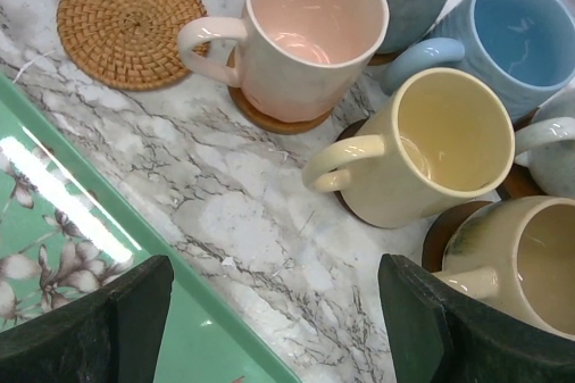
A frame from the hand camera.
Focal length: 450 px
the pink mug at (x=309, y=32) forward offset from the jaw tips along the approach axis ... 225 millimeters.
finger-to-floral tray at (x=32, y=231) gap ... 206 millimeters.
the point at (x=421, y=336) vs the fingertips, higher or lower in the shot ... Lower.
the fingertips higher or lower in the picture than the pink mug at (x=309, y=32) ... Lower.
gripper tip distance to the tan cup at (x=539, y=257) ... 255 millimeters.
